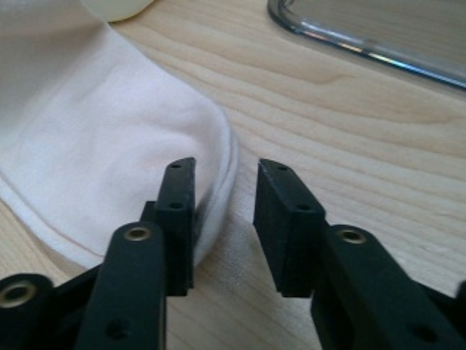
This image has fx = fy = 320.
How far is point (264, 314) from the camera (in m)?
0.10
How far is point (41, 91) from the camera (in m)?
0.14
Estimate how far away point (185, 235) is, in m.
0.07
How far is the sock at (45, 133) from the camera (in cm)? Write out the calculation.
Physical size ≈ 9.2 cm
Opposite edges: (0, 197), (115, 34)
Size in pixels = √((115 − 0)² + (197 − 34)²) = 199 px
Distance from the camera = focal length × physical size ÷ size in pixels = 320 × 9.2 ÷ 199 = 14.8 cm
